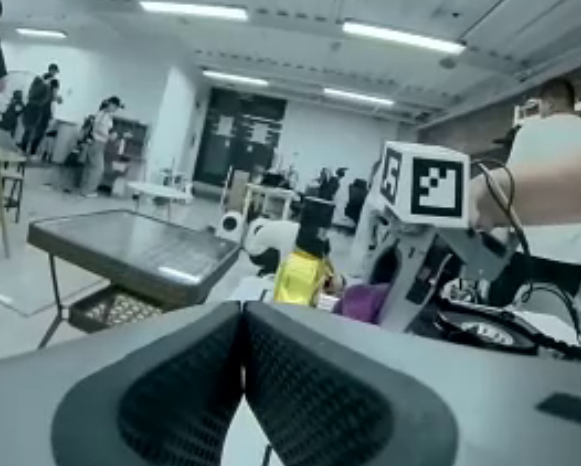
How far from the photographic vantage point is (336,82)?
4.760 m

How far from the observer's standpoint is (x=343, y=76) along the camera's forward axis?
4.734 metres

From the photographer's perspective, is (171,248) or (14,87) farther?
(14,87)

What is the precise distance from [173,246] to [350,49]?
13.455 feet

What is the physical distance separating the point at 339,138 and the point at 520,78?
2.686m

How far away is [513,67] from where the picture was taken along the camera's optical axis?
3611 mm

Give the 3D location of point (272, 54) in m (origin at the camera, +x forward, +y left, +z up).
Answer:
(4.633, 0.216, 2.733)

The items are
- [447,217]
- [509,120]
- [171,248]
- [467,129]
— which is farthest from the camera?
[467,129]

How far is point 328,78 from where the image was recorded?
15.555 ft

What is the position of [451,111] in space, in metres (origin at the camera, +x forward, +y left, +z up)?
(4.755, -2.536, 1.743)

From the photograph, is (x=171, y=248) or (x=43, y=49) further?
(x=43, y=49)

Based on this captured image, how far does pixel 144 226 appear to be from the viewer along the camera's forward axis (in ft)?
4.465

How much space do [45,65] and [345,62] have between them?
4.958m

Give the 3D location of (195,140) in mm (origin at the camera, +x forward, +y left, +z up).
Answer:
(5104, 1533, 1476)

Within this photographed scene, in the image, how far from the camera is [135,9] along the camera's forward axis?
349.1 cm

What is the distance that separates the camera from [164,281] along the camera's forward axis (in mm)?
898

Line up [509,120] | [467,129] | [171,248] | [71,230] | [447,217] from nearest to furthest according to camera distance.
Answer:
[447,217]
[71,230]
[171,248]
[509,120]
[467,129]

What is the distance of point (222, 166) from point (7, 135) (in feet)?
10.658

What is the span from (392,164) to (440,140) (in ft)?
18.177

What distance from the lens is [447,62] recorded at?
11.035 feet

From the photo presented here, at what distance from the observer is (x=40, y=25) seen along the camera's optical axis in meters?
3.697

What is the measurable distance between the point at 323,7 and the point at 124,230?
3.429 metres

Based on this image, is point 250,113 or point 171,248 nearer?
point 171,248
